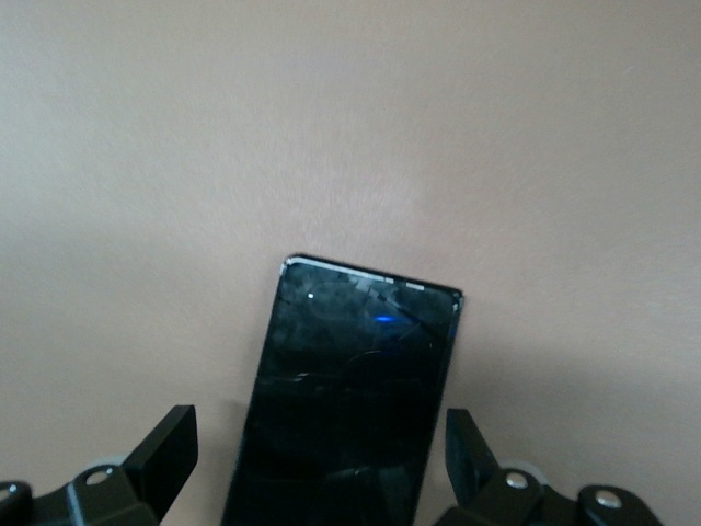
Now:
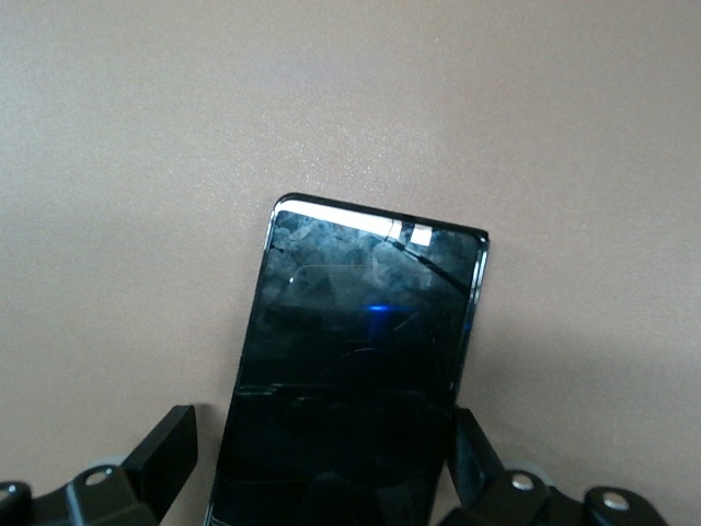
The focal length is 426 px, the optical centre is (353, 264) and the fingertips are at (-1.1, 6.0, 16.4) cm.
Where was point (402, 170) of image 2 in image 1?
[387, 231]
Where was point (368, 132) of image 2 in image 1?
[358, 198]
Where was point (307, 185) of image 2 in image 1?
[306, 244]
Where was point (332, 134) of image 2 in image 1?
[327, 199]
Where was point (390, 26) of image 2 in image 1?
[375, 108]
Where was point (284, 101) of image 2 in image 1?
[286, 171]
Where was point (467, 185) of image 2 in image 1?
[441, 245]
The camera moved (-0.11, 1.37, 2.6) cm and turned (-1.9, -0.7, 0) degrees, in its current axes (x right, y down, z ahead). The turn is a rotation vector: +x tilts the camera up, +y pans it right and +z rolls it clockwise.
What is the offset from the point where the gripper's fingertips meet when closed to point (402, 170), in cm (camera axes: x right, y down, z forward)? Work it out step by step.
Same point in image 1: (387, 231)
Lens distortion: small
Without the rotation = (387, 231) rotated by (1.9, 0.7, 0) degrees = (392, 217)
Shift in y = 217 - 170 = 47 px
Pixels from centre = 217 - 264 = -47 px
Depth = (focal length × move down - pixels from centre × move ahead) / shift = (426 × 1.37 - (-47) × 2.6) / 47 = (583.62 - (-122.2)) / 47 = 705.82 / 47 = 15.0 cm
Right of the camera = (x - centre x) × depth / focal length = (402 - 353) × 15.0 / 426 = 1.7 cm
Down from the camera = (y - centre y) × depth / focal length = (170 - 264) × 15.0 / 426 = -3.3 cm
From the fingertips = (right, down, depth) - fingertips = (1.7, -3.3, 15.0) - (-1.1, 6.0, 16.4) = (2.8, -9.3, -1.4) cm
Would closing now pinch that exact spot? no
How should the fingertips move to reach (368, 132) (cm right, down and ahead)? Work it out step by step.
Same point in image 1: (358, 198)
Lens distortion: small
Without the rotation = (358, 198) rotated by (1.9, 0.7, 0) degrees = (363, 183)
Shift in y = 183 - 132 = 51 px
Pixels from centre = 183 - 264 = -81 px
Depth = (focal length × move down - pixels from centre × move ahead) / shift = (426 × 1.37 - (-81) × 2.6) / 51 = (583.62 - (-210.6)) / 51 = 794.22 / 51 = 15.6 cm
Right of the camera = (x - centre x) × depth / focal length = (368 - 353) × 15.6 / 426 = 0.5 cm
Down from the camera = (y - centre y) × depth / focal length = (132 - 264) × 15.6 / 426 = -4.8 cm
From the fingertips = (right, down, depth) - fingertips = (0.5, -4.8, 15.6) - (-1.1, 6.0, 16.4) = (1.6, -10.8, -0.8) cm
Would closing now pinch that exact spot? no
